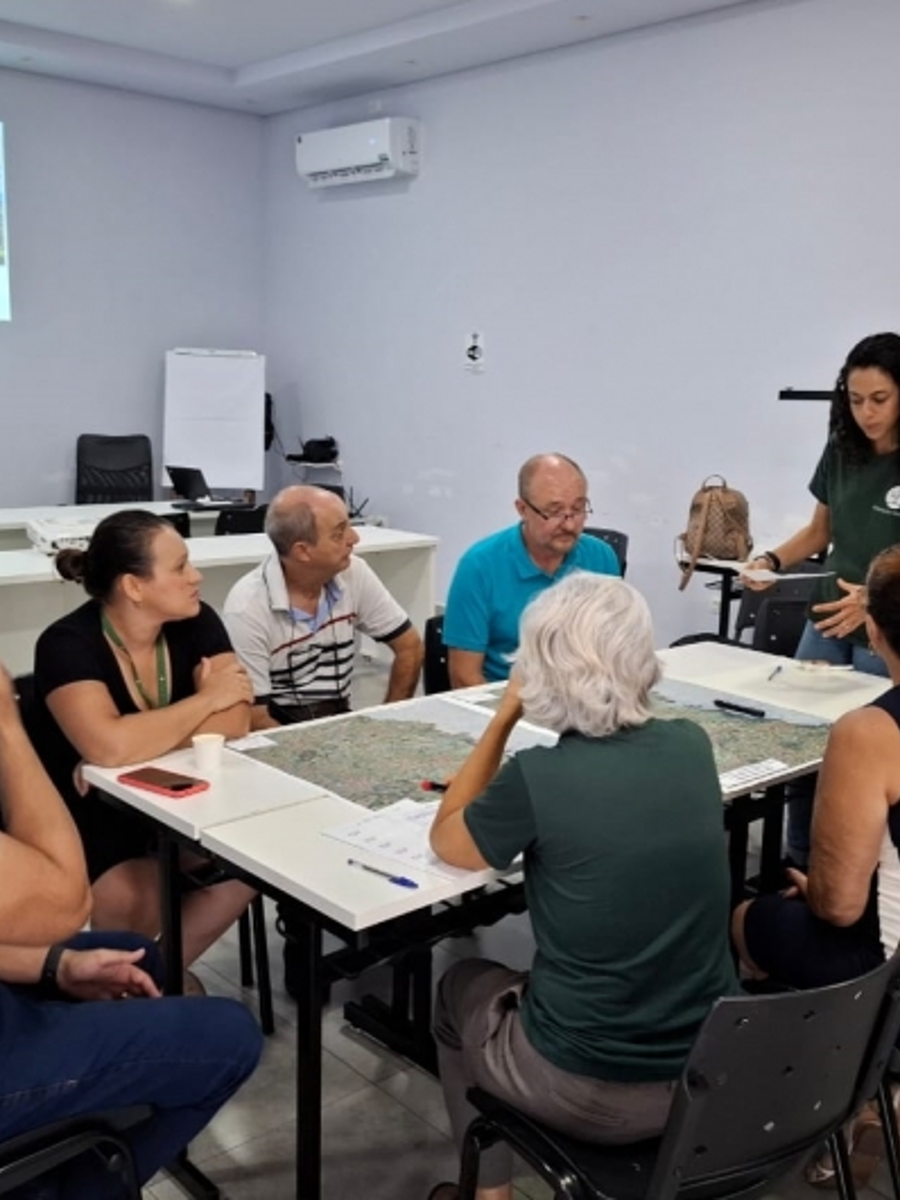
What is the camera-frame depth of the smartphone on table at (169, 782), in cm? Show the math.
Edges: (123, 772), (200, 792)
Real span parallel to the image plane ≈ 14.4 cm
Apparent span = √((200 − 123)² + (792 − 772)²) = 80 px
Focal length ≈ 1180 px
Distance = focal length × real span / apparent span = 1180 × 14.4 / 80 = 212.4 cm
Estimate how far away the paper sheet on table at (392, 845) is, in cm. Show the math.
Edges: (328, 831), (474, 874)
Real span parallel to the image plane ≈ 25.3 cm
Apparent span = √((474 − 328)² + (874 − 831)²) = 152 px
Distance = focal length × real span / apparent span = 1180 × 25.3 / 152 = 196.4 cm
